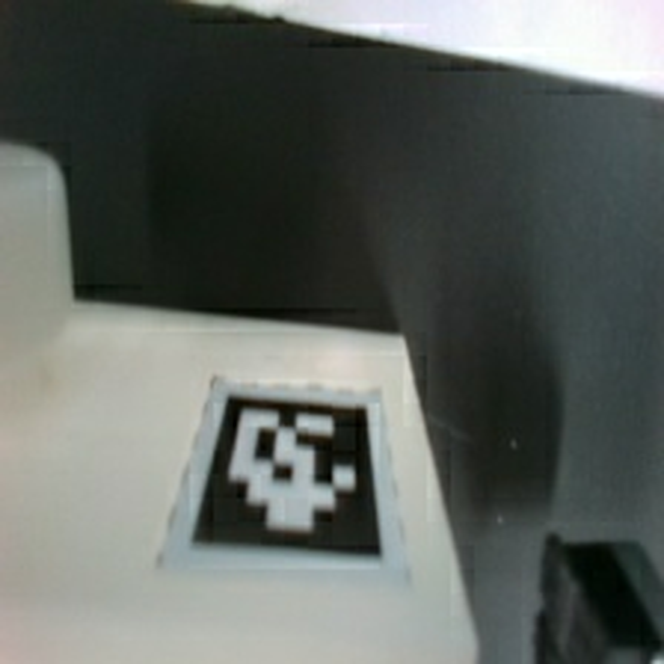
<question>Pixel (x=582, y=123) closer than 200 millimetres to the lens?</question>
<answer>Yes.</answer>
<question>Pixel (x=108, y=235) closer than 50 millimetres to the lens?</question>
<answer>No.</answer>
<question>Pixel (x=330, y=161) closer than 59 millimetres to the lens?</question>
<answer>No.</answer>
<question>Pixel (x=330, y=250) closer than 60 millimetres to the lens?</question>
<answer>No.</answer>
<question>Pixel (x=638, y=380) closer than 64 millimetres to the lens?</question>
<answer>No.</answer>
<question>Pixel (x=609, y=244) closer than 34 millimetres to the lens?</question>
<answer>No.</answer>
